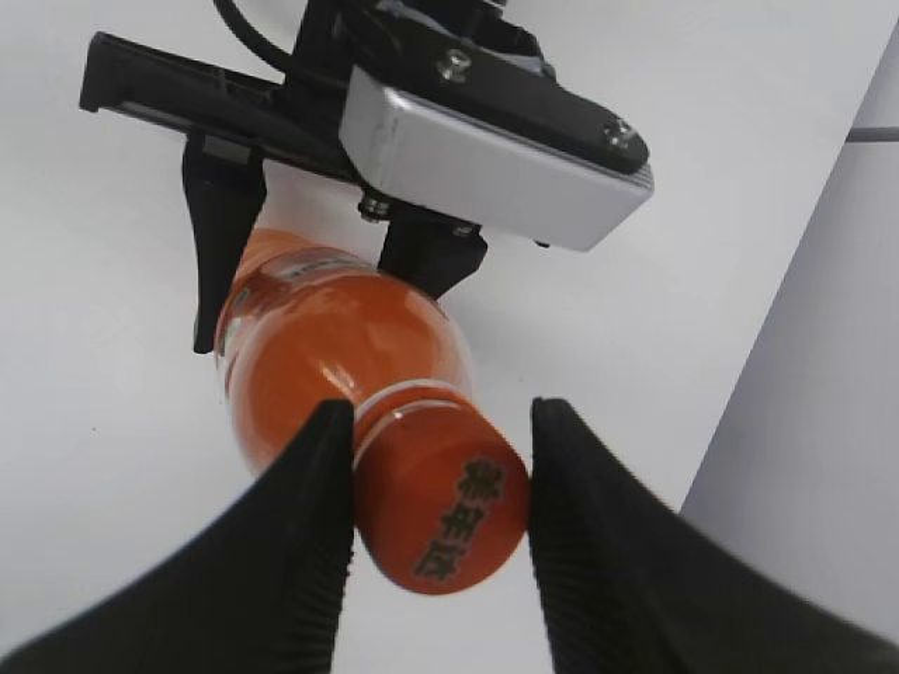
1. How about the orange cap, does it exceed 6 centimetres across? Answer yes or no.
no
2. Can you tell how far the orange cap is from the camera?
10.2 centimetres
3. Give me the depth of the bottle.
14.6 centimetres
